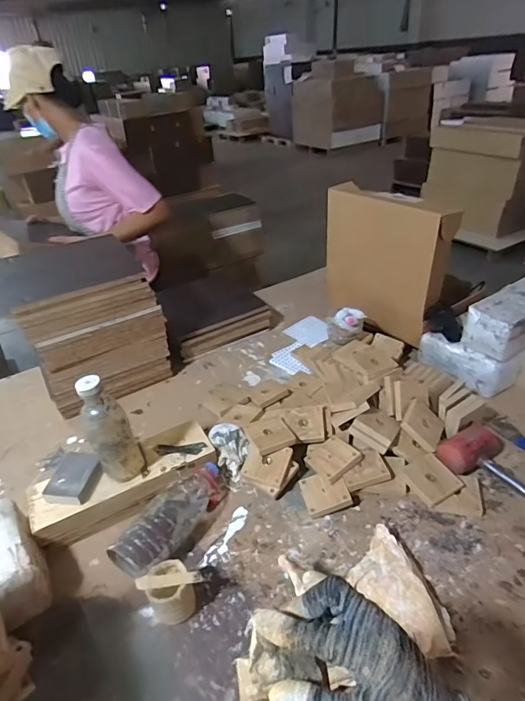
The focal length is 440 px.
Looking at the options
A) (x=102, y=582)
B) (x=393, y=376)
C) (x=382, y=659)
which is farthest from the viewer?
(x=393, y=376)

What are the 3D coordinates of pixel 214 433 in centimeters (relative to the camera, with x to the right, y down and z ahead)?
(-9.7, 17.0, 88.3)

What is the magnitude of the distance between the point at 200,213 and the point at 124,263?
3.526ft

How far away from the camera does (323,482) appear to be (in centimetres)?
81.0

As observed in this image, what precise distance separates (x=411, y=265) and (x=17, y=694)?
3.460ft

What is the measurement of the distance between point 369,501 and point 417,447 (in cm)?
14.4

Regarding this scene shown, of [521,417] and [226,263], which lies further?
[226,263]

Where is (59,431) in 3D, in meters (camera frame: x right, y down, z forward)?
(-0.470, 0.190, 1.010)

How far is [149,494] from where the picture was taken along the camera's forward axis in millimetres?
796

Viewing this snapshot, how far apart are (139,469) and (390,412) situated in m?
0.515

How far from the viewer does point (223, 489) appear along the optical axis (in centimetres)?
85.7

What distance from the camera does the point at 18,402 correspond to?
1.076 m

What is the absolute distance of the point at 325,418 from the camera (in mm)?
912

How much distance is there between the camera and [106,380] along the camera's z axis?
1.036 meters

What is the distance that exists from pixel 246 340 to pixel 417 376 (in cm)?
51.3

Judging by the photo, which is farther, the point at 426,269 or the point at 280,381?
the point at 280,381

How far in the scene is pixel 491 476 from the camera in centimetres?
80.6

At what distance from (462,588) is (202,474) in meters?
0.466

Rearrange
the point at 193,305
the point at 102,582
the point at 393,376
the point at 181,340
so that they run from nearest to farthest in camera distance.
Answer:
the point at 102,582 < the point at 393,376 < the point at 181,340 < the point at 193,305

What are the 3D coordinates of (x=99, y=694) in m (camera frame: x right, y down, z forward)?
(-0.222, 0.469, 0.573)

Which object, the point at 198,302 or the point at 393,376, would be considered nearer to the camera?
the point at 393,376

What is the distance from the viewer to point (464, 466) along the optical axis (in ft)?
2.634

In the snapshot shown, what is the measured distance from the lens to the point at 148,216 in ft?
4.917
